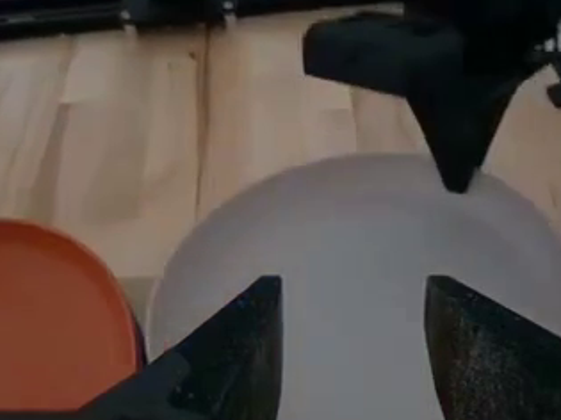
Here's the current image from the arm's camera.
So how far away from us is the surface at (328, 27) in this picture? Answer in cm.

21.9 centimeters.

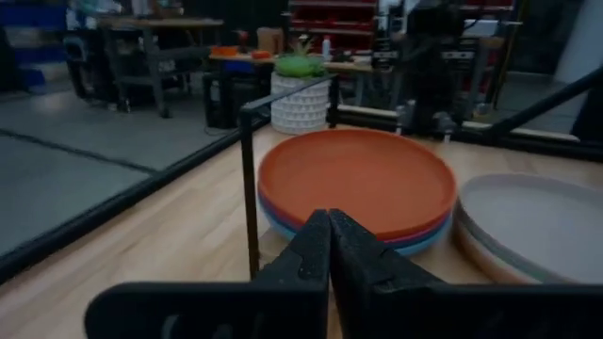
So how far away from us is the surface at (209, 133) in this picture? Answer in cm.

290.4 centimeters.

